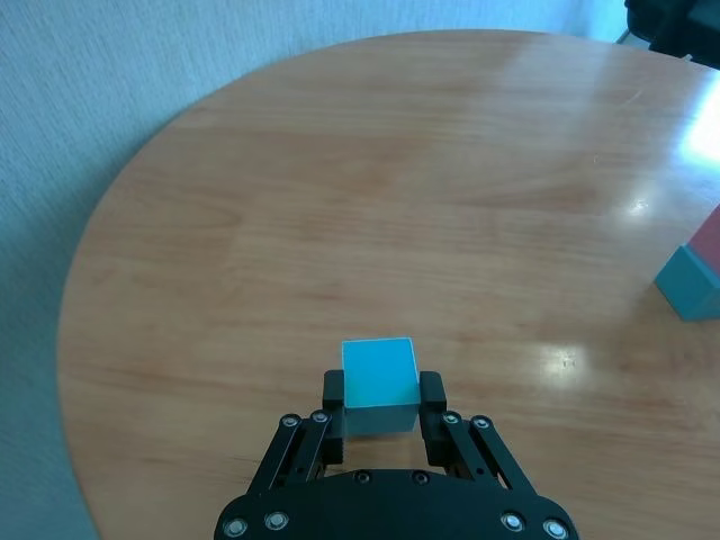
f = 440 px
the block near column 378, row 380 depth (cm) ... 17.7
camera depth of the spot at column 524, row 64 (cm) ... 43.7
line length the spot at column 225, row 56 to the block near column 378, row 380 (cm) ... 37.0
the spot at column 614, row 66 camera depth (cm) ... 42.9
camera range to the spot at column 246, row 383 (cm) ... 22.1
